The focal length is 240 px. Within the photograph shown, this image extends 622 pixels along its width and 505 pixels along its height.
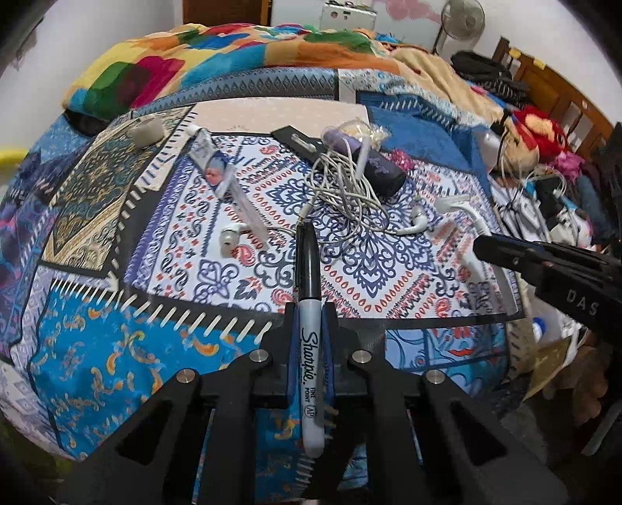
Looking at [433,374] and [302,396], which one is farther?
[302,396]

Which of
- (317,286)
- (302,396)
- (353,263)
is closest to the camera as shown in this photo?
(302,396)

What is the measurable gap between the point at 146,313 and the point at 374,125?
278mm

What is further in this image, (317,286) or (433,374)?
(317,286)

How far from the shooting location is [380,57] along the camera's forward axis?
0.329 meters

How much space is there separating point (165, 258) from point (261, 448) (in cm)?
12.9

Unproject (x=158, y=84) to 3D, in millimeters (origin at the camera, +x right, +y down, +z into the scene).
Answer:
(-308, -334, 318)

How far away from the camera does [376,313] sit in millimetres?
135

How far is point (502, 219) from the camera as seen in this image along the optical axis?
31.8 centimetres

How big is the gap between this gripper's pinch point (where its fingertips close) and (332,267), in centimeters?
3.2

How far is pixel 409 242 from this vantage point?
164 mm

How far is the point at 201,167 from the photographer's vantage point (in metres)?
0.175

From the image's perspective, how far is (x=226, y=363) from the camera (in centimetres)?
11.1

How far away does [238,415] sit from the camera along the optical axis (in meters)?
0.050

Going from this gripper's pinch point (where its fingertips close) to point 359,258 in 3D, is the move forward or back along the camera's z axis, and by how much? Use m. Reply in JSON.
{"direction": "forward", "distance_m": 0.022}

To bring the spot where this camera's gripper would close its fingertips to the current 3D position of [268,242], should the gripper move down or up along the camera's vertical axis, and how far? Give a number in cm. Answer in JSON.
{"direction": "up", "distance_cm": 4.0}

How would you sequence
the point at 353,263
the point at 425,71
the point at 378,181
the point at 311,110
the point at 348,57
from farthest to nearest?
the point at 425,71 → the point at 348,57 → the point at 311,110 → the point at 378,181 → the point at 353,263

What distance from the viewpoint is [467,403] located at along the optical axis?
0.048 meters

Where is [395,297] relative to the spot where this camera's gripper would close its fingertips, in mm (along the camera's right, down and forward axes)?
(53, -5, 11)

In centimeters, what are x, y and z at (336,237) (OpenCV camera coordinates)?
(1.7, -0.9, 15.8)

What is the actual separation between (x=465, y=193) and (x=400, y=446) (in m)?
0.241

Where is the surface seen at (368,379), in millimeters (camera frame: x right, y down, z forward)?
(17, 40, 64)

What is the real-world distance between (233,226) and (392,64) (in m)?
0.401

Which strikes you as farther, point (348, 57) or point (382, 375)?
point (348, 57)

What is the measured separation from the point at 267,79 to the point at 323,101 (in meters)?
0.126

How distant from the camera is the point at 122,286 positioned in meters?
0.120

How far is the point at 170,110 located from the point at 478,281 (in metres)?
0.384
